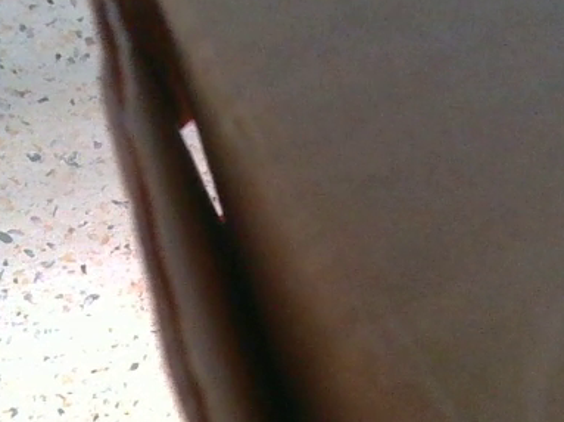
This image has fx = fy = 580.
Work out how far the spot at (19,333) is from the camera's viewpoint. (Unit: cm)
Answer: Measured from the camera, the spot at (19,333) is 19.0 cm away.
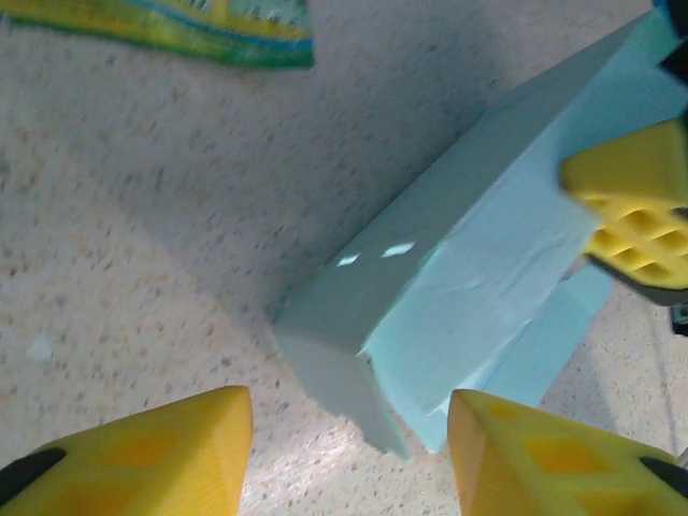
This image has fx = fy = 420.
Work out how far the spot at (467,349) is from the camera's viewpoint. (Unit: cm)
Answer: Measured from the camera, the spot at (467,349) is 13.3 cm away.
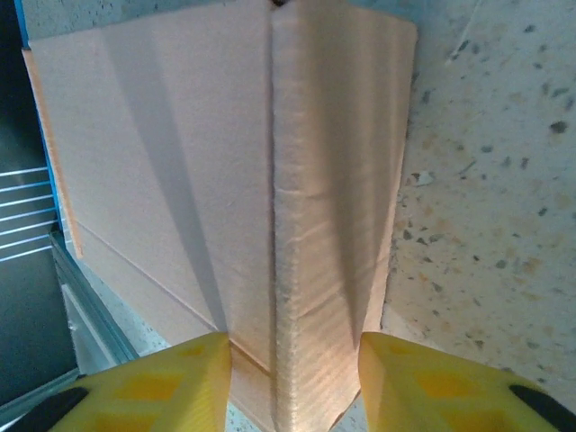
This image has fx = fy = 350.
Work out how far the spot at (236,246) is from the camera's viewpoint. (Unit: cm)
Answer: Measured from the camera, the spot at (236,246) is 7.7 cm away.
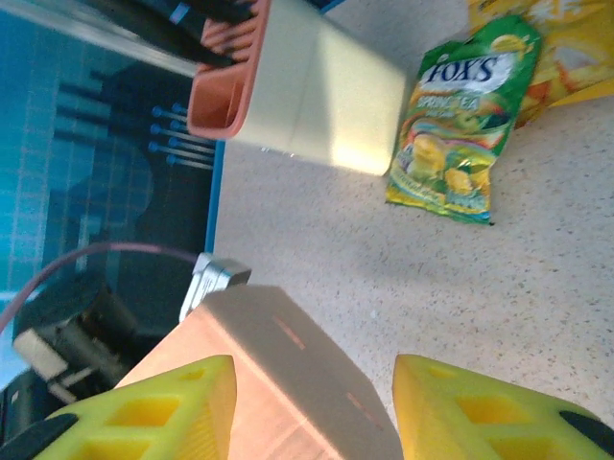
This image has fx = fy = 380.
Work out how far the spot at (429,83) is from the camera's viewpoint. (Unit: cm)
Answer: Measured from the camera, the spot at (429,83) is 35.8 cm away.
